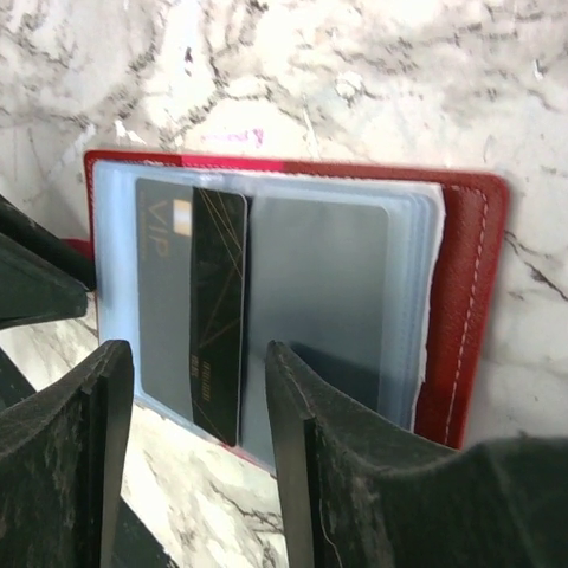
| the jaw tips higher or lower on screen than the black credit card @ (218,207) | lower |
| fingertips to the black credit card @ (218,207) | 44 millimeters |
